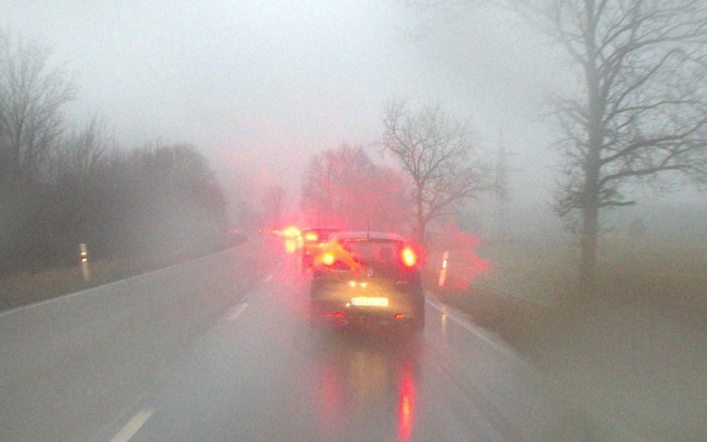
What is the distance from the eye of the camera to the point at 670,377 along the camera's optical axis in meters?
9.50

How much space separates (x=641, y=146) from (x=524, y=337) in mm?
13708

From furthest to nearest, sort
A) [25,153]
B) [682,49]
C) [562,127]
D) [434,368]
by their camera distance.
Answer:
[25,153] → [562,127] → [682,49] → [434,368]

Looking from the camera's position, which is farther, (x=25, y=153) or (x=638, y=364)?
(x=25, y=153)

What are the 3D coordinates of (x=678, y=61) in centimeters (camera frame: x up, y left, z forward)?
(354, -754, 2360)

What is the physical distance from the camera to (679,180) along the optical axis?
2505cm

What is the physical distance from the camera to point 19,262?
109ft

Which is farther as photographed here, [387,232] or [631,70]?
[631,70]

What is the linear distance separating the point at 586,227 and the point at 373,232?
14.3m

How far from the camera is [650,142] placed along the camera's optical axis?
2692 cm

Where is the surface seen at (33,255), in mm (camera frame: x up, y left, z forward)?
(-1166, 11211, 35585)

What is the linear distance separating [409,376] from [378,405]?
0.56m

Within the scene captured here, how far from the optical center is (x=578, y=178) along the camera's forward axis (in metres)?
27.3

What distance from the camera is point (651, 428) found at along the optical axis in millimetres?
8339

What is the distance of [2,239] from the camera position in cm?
3057

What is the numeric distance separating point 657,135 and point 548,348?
52.5 ft

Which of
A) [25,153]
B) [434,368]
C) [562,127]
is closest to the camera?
[434,368]

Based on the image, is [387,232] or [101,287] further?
[101,287]

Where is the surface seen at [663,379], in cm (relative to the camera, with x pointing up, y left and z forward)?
(-141, -289, 948)

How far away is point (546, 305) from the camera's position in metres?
16.5

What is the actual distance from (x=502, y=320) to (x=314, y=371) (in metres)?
4.84

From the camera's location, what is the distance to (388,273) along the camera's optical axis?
45.2 feet

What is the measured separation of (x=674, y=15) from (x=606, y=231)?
540 centimetres
